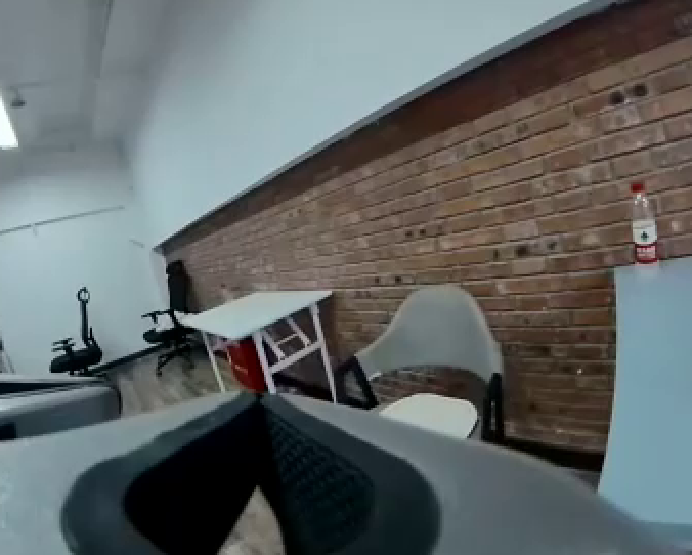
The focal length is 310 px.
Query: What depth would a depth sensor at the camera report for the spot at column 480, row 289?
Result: 3.7 ft
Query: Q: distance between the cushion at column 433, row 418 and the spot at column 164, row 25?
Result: 9.9 ft
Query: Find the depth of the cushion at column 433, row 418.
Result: 3.1 ft
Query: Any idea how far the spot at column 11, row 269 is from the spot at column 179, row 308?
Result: 7.5 ft
